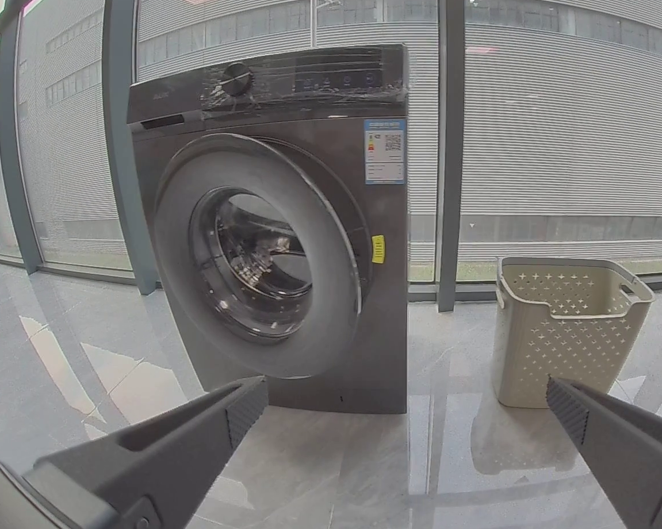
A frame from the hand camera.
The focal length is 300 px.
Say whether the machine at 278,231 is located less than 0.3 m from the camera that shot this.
No
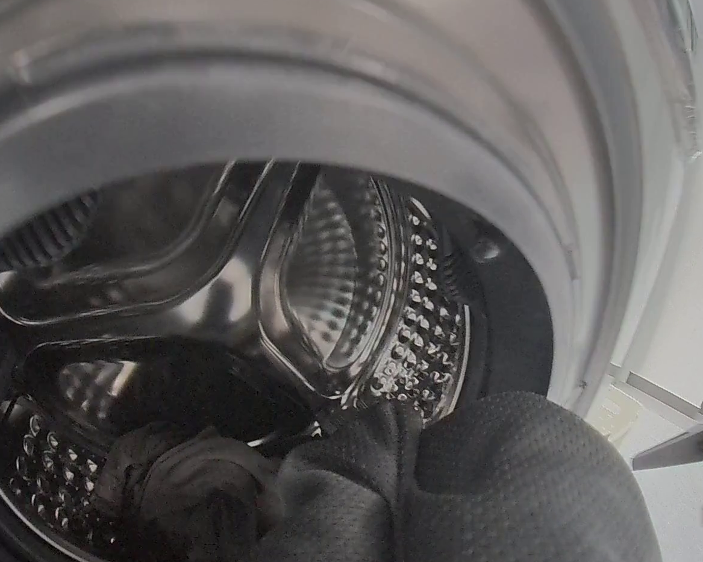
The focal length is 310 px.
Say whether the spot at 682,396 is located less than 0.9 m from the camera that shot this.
No
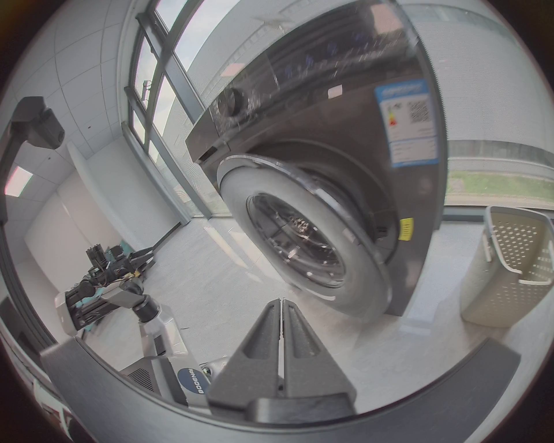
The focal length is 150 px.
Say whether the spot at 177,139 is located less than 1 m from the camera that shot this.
No
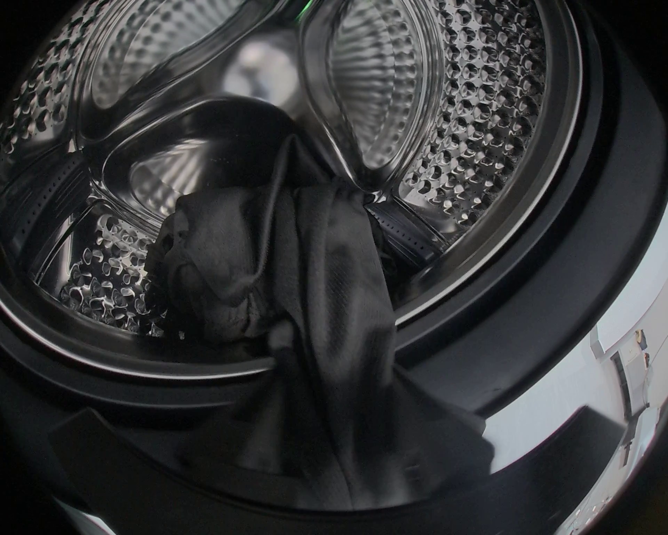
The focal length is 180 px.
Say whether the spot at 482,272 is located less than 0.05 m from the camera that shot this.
No
